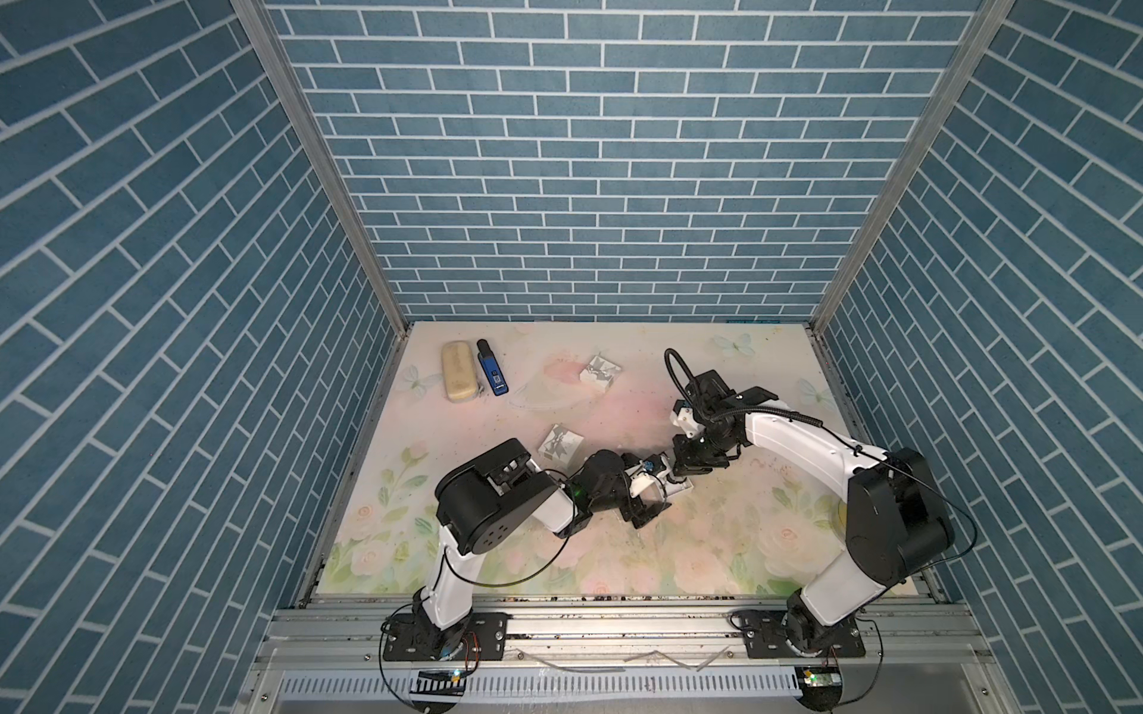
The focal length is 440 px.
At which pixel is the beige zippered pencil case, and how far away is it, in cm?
(460, 384), 105.1 cm
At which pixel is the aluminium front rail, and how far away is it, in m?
(562, 658), 0.740 m
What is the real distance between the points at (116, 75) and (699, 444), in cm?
92.4
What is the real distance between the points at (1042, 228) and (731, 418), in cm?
54.1
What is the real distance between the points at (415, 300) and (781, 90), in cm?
99.0
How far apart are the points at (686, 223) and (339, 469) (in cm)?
97.5
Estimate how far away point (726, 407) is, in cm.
66.6
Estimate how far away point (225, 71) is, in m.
0.675
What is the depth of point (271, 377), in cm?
76.8
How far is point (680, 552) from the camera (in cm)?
85.1
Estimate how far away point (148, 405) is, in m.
0.553
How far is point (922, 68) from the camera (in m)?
0.798
